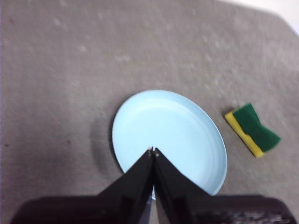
I'm about to grab the sponge @ <252, 129>. How wide is it? [inches] Roughly is fine. Answer in JSON. -> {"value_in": 2}
depth of the plate @ <169, 136>
[inches] Roughly is fine. Answer in JSON. -> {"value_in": 15}
Estimate the real-world distance between the plate @ <169, 136> and the sponge @ <252, 129>. [inches] Roughly is fine. Answer in JSON. -> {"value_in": 7}
camera to the sponge @ <252, 129> distance pls
[inches] Roughly is fine. Answer in JSON. -> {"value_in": 17}
